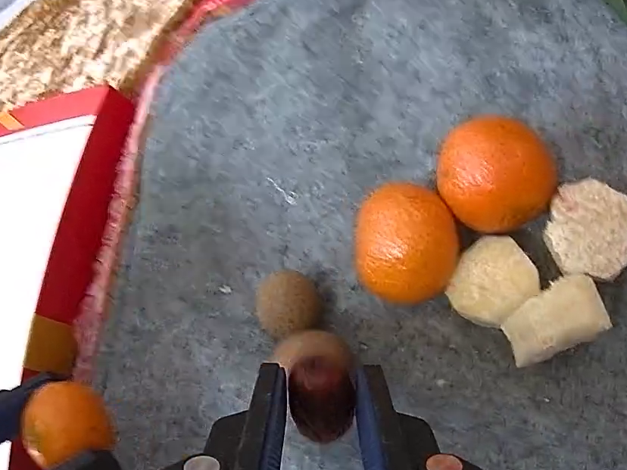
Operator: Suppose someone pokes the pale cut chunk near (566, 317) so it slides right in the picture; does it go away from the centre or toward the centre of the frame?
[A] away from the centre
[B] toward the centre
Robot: [A]
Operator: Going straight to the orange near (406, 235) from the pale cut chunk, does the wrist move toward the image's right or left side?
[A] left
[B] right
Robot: [A]
